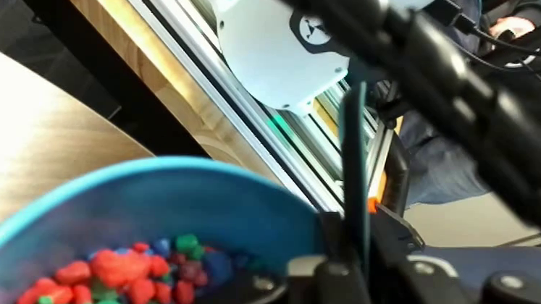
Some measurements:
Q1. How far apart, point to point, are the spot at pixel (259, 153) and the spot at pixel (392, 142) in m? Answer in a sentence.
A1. Going straight from the spot at pixel (259, 153) to the spot at pixel (392, 142) covers 0.308 metres.

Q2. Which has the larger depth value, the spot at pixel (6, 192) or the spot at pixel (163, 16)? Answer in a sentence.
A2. Of the spot at pixel (6, 192) and the spot at pixel (163, 16), the one with the larger depth is the spot at pixel (163, 16).

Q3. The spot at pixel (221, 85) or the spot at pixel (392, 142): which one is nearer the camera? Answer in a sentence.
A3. Depth-wise, of the spot at pixel (221, 85) and the spot at pixel (392, 142), the nearer is the spot at pixel (221, 85).

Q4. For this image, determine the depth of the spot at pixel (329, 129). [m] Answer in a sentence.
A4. The camera sees the spot at pixel (329, 129) at a depth of 0.727 metres.

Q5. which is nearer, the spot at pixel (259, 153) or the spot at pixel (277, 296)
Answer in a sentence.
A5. Comparing how far the spot at pixel (259, 153) and the spot at pixel (277, 296) are from the camera, the nearer is the spot at pixel (277, 296).

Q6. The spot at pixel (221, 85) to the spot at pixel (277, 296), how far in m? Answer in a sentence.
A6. The segment joining the spot at pixel (221, 85) and the spot at pixel (277, 296) has a length of 0.506 metres.

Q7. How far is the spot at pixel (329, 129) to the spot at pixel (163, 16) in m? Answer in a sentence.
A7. The Euclidean distance from the spot at pixel (329, 129) to the spot at pixel (163, 16) measures 0.271 metres.

